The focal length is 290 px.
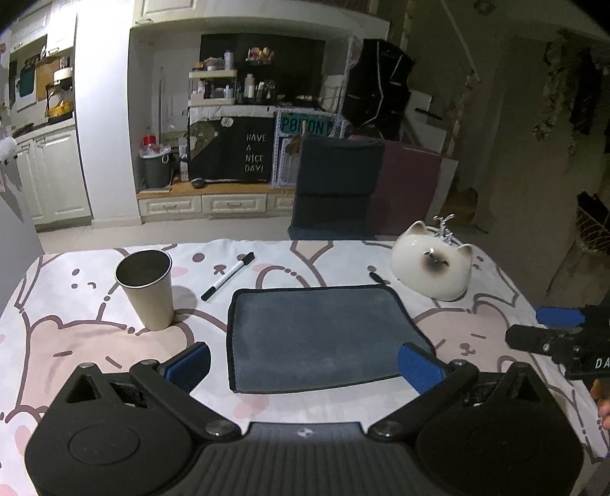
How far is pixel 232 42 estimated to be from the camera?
59.82 inches

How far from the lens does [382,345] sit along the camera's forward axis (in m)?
0.402

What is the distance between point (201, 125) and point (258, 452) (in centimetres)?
206.6

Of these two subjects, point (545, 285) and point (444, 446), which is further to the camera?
point (545, 285)

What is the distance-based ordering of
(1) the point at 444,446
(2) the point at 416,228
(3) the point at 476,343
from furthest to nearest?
(2) the point at 416,228 → (3) the point at 476,343 → (1) the point at 444,446

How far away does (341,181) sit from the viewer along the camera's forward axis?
45.98 inches

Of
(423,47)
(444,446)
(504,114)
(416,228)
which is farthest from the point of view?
(504,114)

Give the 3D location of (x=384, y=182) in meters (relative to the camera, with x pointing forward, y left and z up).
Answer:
(1.873, -0.562, 0.677)

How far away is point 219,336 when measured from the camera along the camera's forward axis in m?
0.399

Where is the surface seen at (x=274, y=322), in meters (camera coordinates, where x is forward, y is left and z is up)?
(0.422, 0.045, -0.065)

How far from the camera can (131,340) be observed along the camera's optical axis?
14.27 inches

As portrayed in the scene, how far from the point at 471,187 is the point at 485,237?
660 mm

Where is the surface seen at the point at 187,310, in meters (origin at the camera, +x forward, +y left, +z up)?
(0.426, 0.186, -0.049)

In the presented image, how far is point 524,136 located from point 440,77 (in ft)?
3.700

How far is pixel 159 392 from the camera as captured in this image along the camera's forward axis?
0.242 ft

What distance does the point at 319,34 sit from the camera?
1.527 m

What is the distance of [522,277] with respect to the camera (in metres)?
2.052

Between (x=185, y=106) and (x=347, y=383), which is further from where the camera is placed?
(x=185, y=106)

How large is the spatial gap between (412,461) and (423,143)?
2389 millimetres

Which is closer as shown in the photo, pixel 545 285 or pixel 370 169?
pixel 370 169

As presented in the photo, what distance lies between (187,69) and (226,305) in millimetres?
2161

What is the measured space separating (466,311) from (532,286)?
2.279 metres

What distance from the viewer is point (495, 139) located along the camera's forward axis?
222.4 cm
